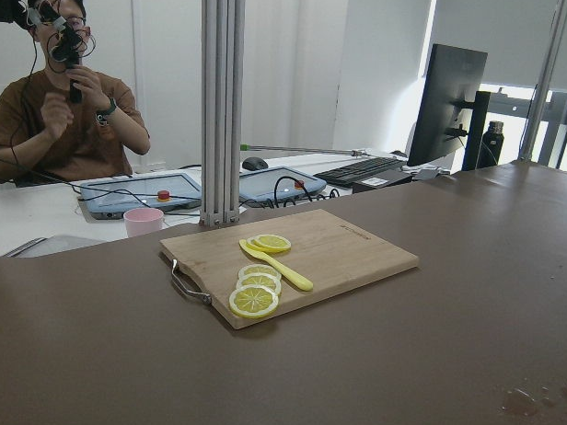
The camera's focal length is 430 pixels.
### Say whether the point at (73,150) sits closer to the lens than the point at (226,342) does.
No.

### hey which is further back, the point at (283,410) or the point at (308,95)
Answer in a sentence.
Seen from the camera, of the point at (283,410) and the point at (308,95) the further one is the point at (308,95).

### Tell me which of the point at (373,246) and the point at (343,96) sits nearer to the lens. Answer in a sentence.
Of the point at (343,96) and the point at (373,246), the one nearer the lens is the point at (373,246).

### how far apart the point at (73,150) and the point at (373,246)
Answer in a sentence.
The real-world distance between the point at (73,150) and the point at (373,246) is approximately 1235 mm.

### Is it more than 700 mm from the camera to the point at (22,285)?
No.

